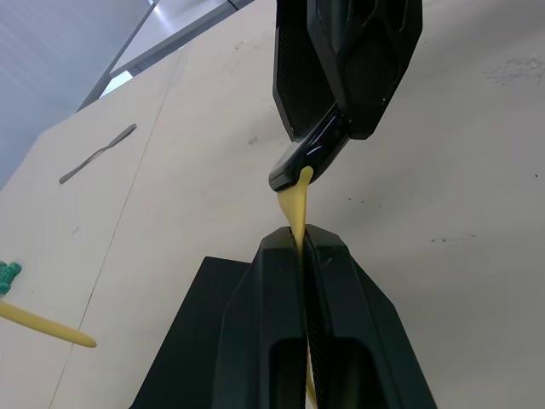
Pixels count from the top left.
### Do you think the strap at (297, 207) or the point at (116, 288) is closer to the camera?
The strap at (297, 207) is nearer.

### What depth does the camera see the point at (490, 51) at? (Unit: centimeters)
21.1 centimeters, roughly.

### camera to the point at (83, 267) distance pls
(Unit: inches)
Close to 12.4 inches.

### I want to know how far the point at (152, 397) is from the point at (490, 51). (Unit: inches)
Roughly 11.3 inches in a straight line.

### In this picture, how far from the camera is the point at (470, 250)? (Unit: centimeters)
Roughly 14.6 centimeters from the viewpoint.

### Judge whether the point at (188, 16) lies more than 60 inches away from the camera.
Nope

